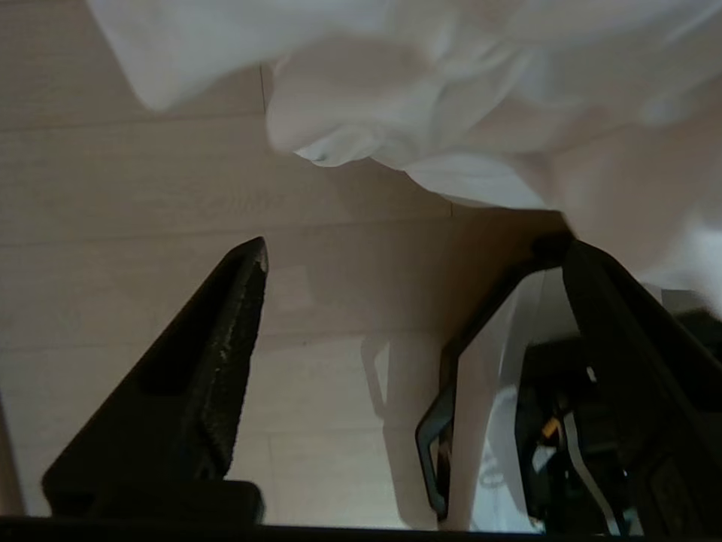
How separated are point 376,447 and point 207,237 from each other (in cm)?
51.2

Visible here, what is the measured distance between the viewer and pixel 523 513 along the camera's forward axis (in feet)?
2.348

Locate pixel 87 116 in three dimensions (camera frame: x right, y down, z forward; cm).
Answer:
(-48.0, -27.2, 87.3)

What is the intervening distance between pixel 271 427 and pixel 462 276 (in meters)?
0.468

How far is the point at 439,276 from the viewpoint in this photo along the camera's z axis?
2.859 ft

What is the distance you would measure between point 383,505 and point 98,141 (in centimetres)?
87.7

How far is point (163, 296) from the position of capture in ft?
3.036

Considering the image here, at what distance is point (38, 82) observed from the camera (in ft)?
2.828

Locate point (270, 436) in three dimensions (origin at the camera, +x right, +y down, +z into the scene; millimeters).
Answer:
(-176, 324, 957)

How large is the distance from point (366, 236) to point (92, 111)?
0.529m

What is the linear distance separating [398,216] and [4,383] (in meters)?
0.844

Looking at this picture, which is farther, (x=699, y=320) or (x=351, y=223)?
(x=351, y=223)

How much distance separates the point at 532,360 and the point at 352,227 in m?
0.383

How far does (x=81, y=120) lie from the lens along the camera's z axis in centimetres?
87.6

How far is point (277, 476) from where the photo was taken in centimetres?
97.2

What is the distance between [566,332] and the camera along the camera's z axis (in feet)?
2.071

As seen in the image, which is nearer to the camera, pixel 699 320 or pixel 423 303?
pixel 699 320

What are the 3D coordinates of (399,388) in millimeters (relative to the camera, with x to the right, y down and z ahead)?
(74, 223, 921)

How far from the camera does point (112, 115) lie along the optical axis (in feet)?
2.856

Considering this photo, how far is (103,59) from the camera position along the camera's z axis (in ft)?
2.756
